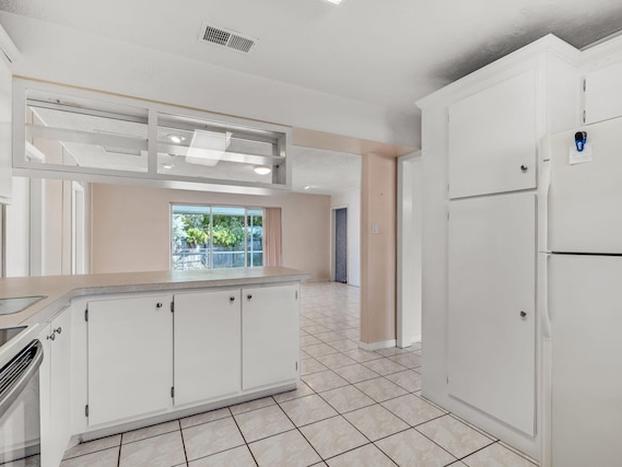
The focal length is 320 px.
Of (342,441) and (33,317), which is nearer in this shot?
(33,317)

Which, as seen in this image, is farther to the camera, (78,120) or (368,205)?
(368,205)

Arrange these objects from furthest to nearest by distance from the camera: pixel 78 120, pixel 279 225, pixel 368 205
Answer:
pixel 279 225 → pixel 368 205 → pixel 78 120

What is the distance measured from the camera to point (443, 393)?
2.34 metres

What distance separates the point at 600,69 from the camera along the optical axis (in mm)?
1866

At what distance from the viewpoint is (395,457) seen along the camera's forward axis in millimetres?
1788

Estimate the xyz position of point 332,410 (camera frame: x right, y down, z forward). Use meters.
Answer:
(0.15, 1.26, 2.28)

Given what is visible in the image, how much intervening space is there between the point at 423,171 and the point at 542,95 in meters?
0.88

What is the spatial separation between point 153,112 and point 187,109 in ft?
0.78

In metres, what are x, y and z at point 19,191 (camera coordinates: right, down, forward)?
(-2.71, -0.38, 2.91)

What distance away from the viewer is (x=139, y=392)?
1.98 m

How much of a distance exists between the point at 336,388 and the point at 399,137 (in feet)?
8.17

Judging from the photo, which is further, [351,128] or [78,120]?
[351,128]

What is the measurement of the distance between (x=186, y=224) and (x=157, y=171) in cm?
535

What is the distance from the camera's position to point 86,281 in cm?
206

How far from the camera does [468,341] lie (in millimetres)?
2153

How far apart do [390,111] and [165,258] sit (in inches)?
229

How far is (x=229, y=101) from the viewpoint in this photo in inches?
98.7

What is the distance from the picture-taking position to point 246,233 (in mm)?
8106

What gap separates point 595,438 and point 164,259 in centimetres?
718

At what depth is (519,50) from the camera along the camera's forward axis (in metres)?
1.85

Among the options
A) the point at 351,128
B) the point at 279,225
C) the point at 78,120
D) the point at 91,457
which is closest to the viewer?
the point at 91,457

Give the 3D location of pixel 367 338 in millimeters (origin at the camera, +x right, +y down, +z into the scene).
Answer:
(635, 1176, 3599)
